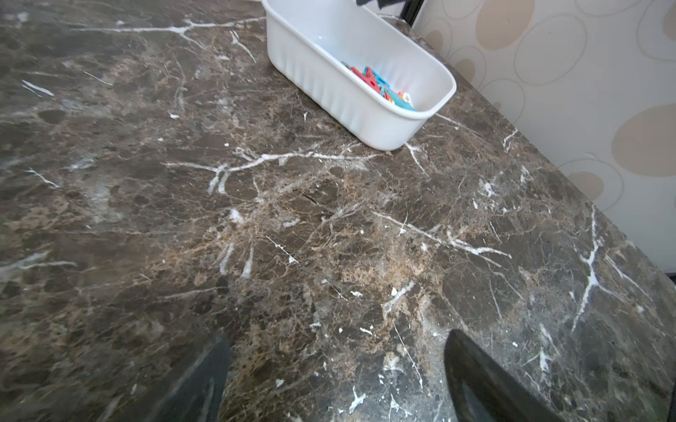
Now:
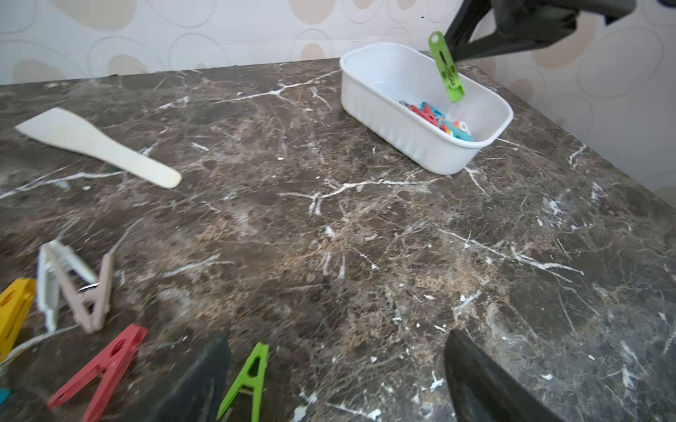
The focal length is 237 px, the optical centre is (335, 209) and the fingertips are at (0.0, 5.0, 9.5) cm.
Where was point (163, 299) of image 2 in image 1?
out of view
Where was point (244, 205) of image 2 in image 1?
[105, 177]
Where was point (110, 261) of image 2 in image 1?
out of view
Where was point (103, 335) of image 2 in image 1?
out of view
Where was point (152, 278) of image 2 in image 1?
out of view
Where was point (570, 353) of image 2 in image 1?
[496, 342]
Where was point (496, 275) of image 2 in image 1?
[430, 263]
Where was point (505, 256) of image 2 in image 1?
[441, 242]
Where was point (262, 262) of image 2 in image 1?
[125, 260]
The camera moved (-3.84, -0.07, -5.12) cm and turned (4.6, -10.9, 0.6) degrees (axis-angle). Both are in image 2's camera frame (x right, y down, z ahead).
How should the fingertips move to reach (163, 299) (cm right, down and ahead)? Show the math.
Same point in image 1: out of view, so can't triangulate
Estimated depth ≈ 20.3 cm
Right of the camera ≈ -14.7 cm
Down from the camera ≈ 7.2 cm
From the fingertips = (right, down, depth) - fingertips = (-14.7, 7.2, 20.3) - (0.0, 5.0, 9.5) = (-14.7, 2.2, 10.8) cm
Would closing now pinch that exact spot? no
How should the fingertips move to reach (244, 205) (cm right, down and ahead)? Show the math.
Same point in image 1: (105, 177)
Lens distortion: small
Corrected for the turn = (105, 177) rotated by (-4.6, 10.9, -0.6) degrees = (181, 201)
Shift in x = 181 - 244 = -63 px
Pixels from centre = 181 - 335 = -154 px
Depth = (focal length * move right - pixels from centre * move ahead) / shift = (237 * (-3.84) - (-154) * (-5.12)) / (-63) = (-910.08 - 788.48) / (-63) = -1698.56 / (-63) = 27.0 cm
Right of the camera = (x - centre x) * depth / focal length = (244 - 335) * 27.0 / 237 = -10.4 cm
Down from the camera = (y - centre y) * depth / focal length = (205 - 209) * 27.0 / 237 = -0.5 cm
From the fingertips = (right, down, depth) - fingertips = (-10.4, -0.5, 27.0) - (0.0, 5.0, 9.5) = (-10.4, -5.5, 17.5) cm
Would closing now pinch that exact spot? no
